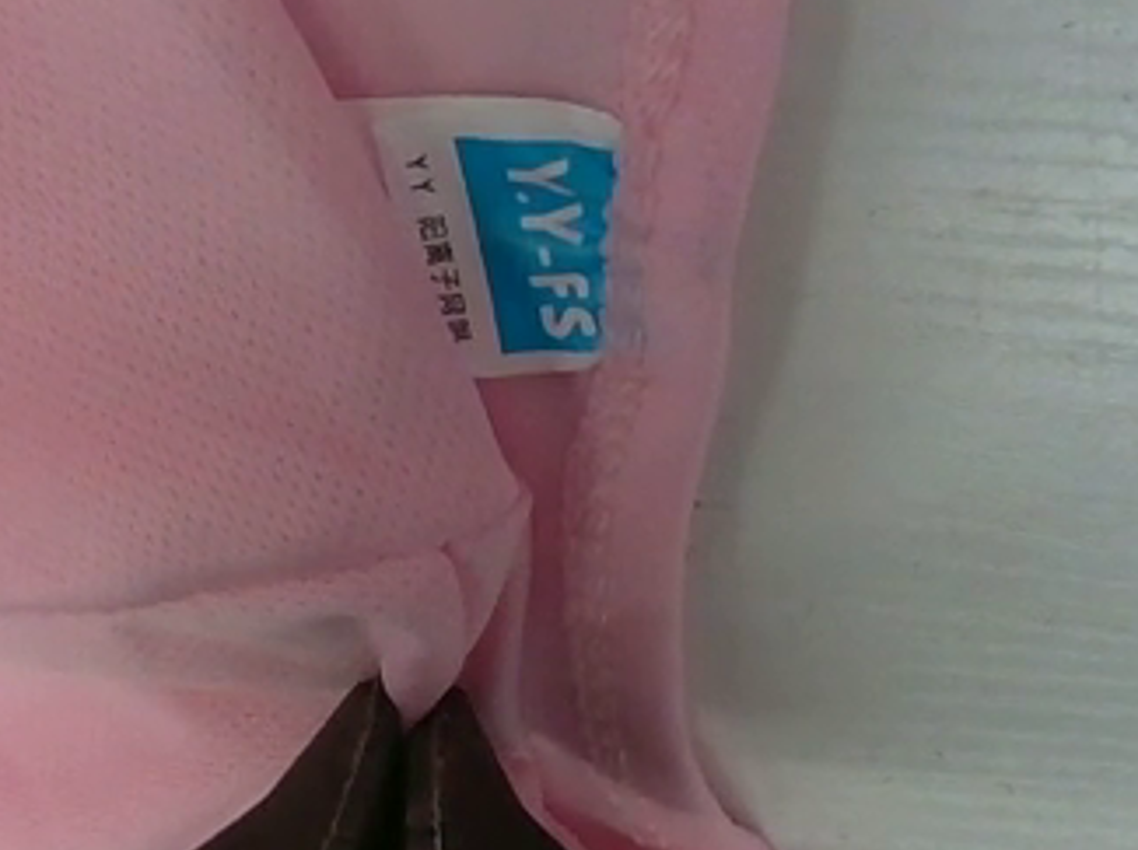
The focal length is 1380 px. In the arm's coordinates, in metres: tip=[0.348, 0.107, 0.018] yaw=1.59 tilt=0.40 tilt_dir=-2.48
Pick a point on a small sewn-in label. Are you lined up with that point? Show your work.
Small sewn-in label: at (519, 232)
Spot straight below the gripper: (408, 719)
Error right in the picture ≈ 0.011 m
Error up in the picture ≈ 0.056 m
Picture right, in the arm's axes = (cos(yaw), sin(yaw)) = (cos(1.59), sin(1.59)) = (-0.019, 1.000)
Picture up, in the arm's axes = (-sin(yaw), cos(yaw)) = (-1.000, -0.019)
Move = error right · picture right + error up · picture up = 0.011 · (-0.019, 1.000) + 0.056 · (-1.000, -0.019) = (-0.056, 0.010) m
New position = tip + move = (0.348, 0.107) + (-0.056, 0.010) = (0.292, 0.117) m
Length of the move = √((-0.056)² + 0.010²) = 0.057 m
Lined up (within 0.02 m)? 0.057 ≥ 0.02, so no
